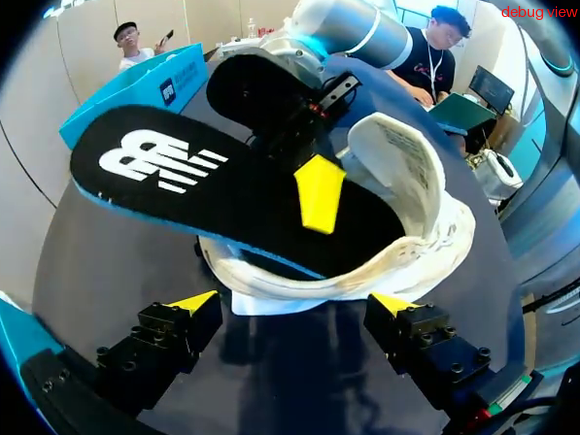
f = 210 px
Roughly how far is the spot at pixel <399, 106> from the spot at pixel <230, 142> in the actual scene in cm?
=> 50.4 centimeters.
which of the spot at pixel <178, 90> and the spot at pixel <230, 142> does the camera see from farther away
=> The spot at pixel <178, 90>.
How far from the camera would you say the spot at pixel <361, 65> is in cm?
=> 61.5 centimeters.
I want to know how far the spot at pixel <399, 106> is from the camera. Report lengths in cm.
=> 41.4 centimeters.
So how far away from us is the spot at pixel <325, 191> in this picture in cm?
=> 11.3 centimeters.
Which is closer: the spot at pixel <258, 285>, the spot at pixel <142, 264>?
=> The spot at pixel <258, 285>.
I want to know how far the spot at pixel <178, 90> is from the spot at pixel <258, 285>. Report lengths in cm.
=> 47.7 centimeters.
